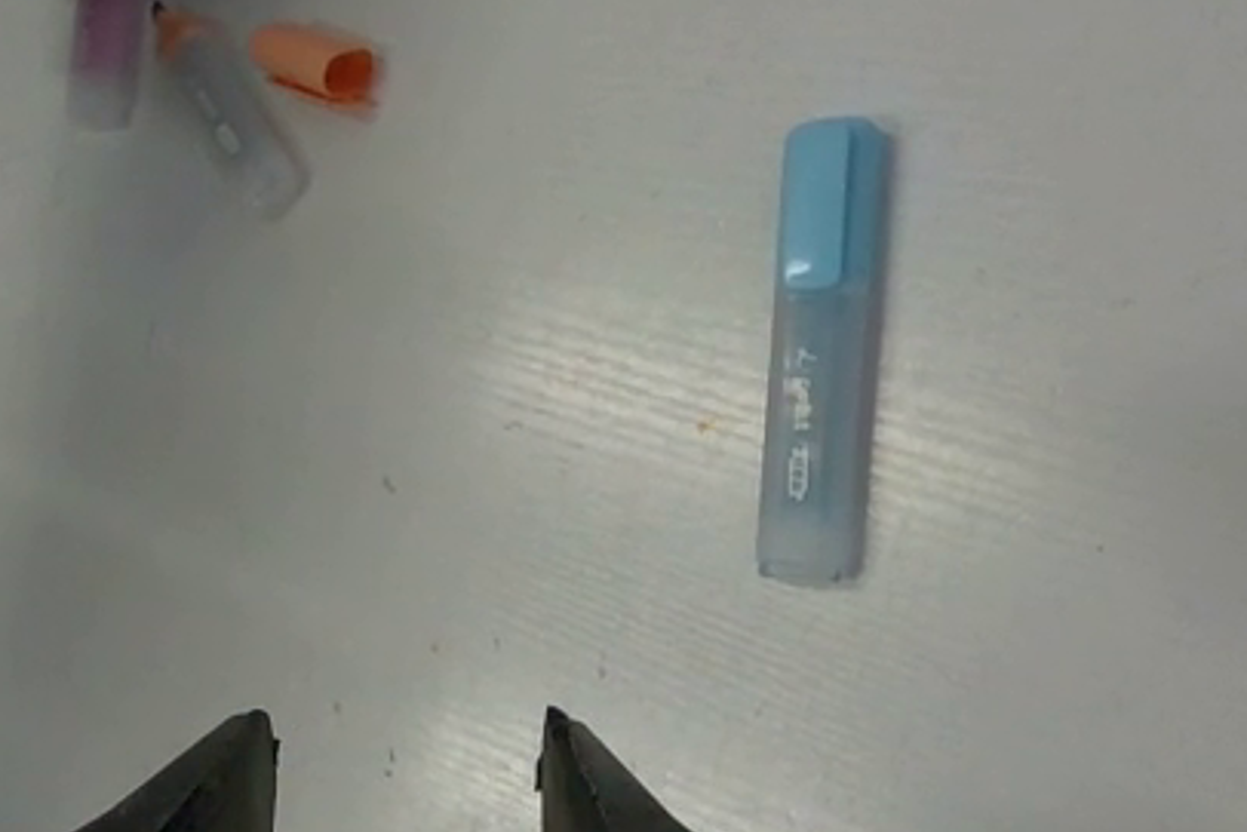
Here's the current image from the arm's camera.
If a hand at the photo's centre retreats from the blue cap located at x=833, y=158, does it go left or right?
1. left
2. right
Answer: 1. left
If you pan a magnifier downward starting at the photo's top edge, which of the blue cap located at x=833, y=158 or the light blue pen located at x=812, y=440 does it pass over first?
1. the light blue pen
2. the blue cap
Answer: 2. the blue cap
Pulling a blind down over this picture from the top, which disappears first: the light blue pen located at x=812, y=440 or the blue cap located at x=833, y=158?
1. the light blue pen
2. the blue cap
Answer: 2. the blue cap
